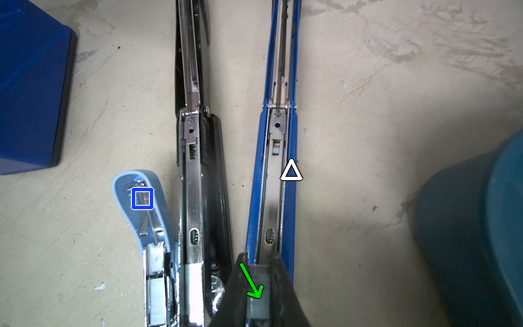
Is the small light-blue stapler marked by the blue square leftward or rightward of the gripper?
Left
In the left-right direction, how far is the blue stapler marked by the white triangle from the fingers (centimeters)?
Right 2.5 cm
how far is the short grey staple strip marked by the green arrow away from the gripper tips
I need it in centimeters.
1.5 cm
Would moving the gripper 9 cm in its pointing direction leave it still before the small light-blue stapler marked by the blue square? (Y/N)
N
